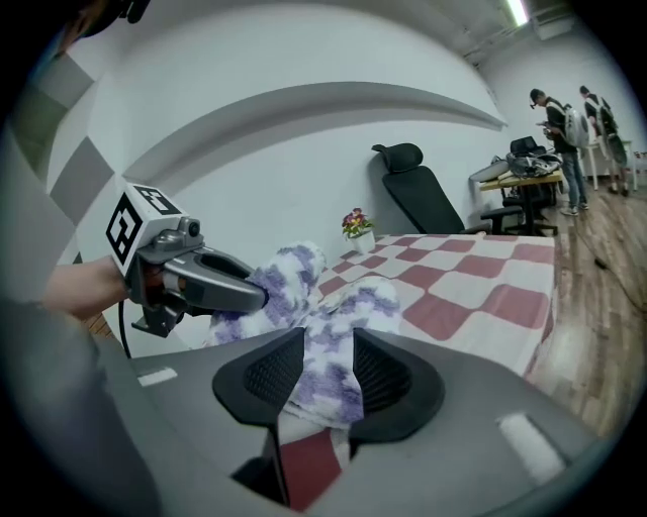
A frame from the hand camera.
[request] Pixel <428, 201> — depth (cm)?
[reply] 62.9 centimeters
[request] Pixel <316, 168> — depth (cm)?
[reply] 62.8 centimeters
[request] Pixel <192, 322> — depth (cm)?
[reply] 45.2 centimeters
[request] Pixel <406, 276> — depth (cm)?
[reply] 29.0 centimeters
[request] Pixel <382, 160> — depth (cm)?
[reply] 71.5 centimeters
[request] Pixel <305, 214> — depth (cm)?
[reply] 63.6 centimeters
